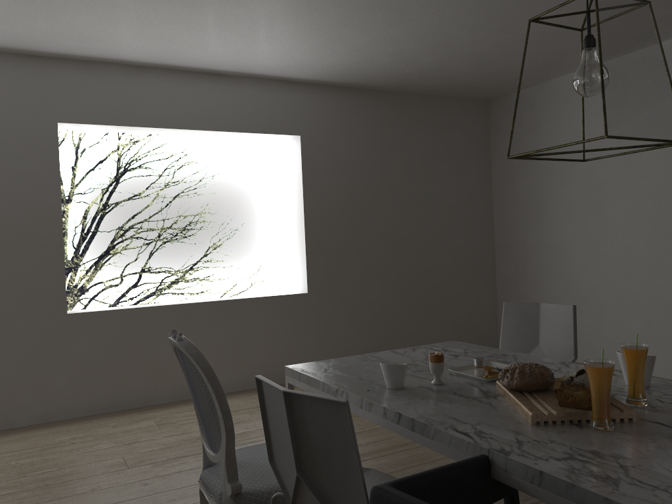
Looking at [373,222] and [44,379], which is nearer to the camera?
[44,379]

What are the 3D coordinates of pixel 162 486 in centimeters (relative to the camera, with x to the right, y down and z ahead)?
(-79, 106, 264)

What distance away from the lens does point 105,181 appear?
4.34 m

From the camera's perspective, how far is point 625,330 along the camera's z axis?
4422mm

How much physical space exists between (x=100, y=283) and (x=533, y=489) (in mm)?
3797

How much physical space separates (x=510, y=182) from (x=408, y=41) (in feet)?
6.83

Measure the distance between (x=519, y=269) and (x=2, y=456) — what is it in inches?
166

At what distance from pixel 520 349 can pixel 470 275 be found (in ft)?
8.87

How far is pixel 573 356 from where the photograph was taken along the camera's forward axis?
2586mm

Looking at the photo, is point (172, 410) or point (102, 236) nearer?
point (172, 410)

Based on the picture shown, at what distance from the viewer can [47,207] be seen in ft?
12.4

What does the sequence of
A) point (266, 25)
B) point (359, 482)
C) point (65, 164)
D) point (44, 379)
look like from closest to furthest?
point (359, 482), point (266, 25), point (44, 379), point (65, 164)

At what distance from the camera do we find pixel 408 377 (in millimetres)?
2045

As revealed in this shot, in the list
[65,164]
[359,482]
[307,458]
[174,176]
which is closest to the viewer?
[359,482]

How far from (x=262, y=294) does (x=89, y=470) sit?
7.38 ft

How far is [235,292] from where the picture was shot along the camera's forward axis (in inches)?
189

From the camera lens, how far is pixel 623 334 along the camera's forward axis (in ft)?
14.6

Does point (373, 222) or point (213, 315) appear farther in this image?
point (373, 222)

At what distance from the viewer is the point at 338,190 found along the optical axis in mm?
4809

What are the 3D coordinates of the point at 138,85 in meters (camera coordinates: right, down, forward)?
(-1.38, -1.16, 4.07)

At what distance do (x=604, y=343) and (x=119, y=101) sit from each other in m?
4.06

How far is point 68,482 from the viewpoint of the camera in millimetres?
2741

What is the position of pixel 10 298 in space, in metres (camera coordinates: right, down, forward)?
(-2.06, 0.30, 3.68)
